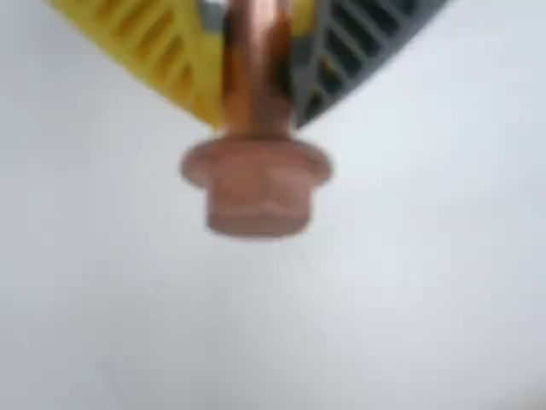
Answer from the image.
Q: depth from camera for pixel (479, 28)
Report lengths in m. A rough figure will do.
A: Close to 0.19 m.
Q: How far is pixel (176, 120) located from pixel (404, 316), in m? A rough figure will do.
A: Straight line: 0.17 m.
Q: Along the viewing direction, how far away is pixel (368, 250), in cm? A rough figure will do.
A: Pixel (368, 250) sits about 21 cm away.
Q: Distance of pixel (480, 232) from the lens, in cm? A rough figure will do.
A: Somewhere near 20 cm.
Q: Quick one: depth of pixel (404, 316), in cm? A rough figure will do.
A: It's roughly 22 cm from the lens.
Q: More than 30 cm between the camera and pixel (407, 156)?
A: no
